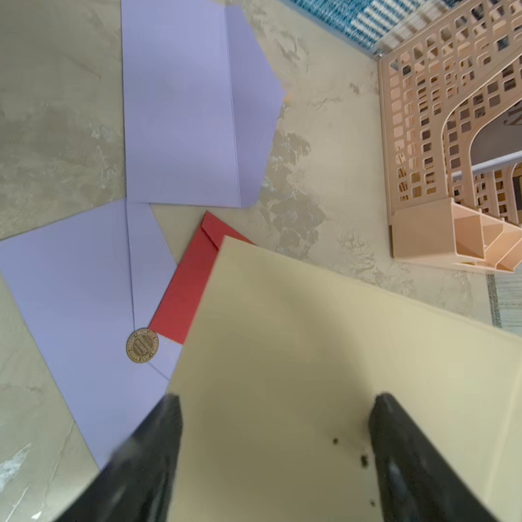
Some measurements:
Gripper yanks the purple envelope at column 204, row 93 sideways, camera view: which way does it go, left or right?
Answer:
right
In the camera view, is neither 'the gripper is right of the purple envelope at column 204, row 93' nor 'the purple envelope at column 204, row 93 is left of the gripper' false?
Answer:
yes
